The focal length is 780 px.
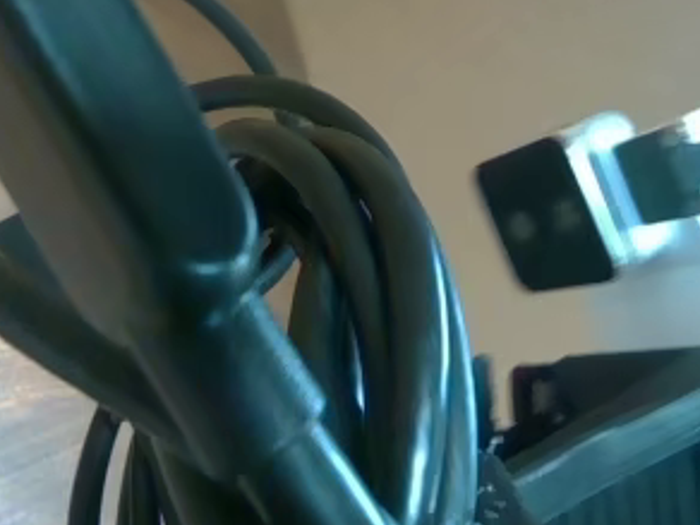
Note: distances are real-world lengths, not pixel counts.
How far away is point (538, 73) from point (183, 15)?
384 mm

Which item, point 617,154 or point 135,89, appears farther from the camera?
point 617,154

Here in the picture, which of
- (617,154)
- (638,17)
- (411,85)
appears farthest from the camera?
(411,85)

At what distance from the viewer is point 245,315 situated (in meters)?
0.066

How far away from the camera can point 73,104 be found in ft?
0.201

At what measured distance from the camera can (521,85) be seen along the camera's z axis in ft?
2.678

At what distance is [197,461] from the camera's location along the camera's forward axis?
7.0 cm

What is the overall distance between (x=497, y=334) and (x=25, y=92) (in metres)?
0.812

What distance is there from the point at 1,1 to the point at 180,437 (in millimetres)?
40

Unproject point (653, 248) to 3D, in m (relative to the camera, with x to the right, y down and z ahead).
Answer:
(0.078, -0.004, 0.197)

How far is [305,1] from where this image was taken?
2.888ft

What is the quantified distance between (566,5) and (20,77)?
32.08 inches

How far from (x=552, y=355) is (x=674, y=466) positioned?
0.713 metres

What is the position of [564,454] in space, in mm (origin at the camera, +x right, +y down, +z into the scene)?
(37, 33, 132)

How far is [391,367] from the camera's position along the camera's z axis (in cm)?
8.2

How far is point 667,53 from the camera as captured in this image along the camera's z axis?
770 mm

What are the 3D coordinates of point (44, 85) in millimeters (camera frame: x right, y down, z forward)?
(-24, -14, 62)

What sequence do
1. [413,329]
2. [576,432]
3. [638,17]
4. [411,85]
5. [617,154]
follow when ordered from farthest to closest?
[411,85], [638,17], [617,154], [576,432], [413,329]

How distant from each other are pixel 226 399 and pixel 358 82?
2.738ft

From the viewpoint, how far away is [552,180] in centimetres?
20.3

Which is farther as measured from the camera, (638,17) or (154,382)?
(638,17)

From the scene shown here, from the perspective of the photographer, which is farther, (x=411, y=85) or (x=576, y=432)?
(x=411, y=85)

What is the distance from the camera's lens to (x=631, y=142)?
0.195m
